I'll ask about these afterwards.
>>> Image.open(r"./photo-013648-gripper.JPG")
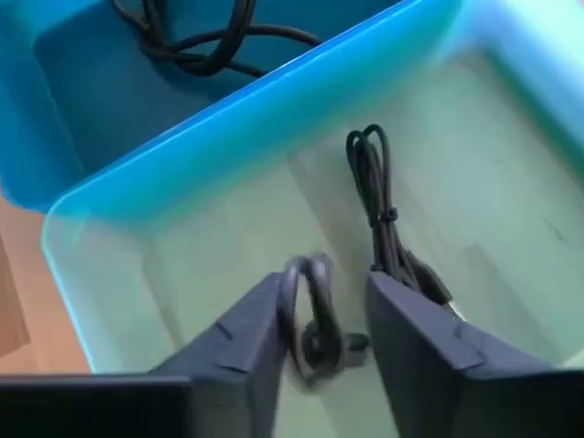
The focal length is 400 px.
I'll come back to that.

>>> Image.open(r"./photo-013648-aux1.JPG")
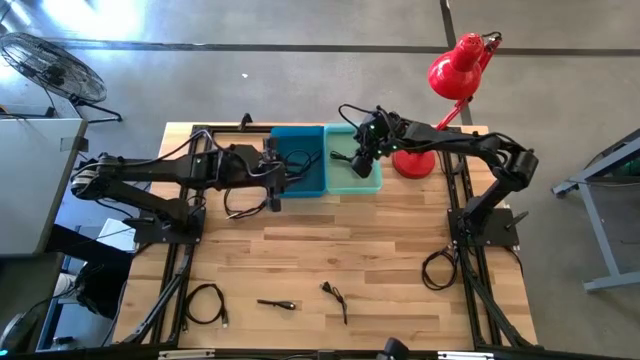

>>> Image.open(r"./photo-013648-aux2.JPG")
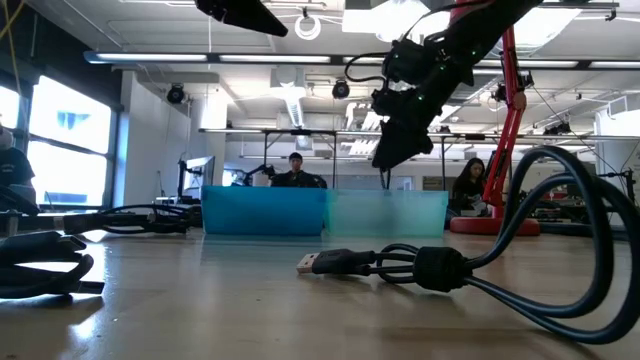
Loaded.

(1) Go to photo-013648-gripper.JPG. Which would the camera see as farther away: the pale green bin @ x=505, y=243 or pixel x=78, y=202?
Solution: That would be the pale green bin @ x=505, y=243.
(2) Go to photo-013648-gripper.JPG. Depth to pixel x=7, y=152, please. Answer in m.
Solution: About 0.196 m from the camera.
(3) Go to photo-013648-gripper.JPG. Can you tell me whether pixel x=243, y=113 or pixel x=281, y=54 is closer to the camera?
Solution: pixel x=243, y=113
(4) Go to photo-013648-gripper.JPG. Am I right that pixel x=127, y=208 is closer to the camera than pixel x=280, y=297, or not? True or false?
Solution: false
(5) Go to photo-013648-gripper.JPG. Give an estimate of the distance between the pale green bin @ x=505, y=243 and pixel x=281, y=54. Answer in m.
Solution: I get 0.181 m.
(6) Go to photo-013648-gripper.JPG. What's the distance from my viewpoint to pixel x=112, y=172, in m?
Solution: Estimated at 0.178 m.
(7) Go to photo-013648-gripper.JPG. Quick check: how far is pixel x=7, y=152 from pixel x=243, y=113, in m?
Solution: ~0.120 m
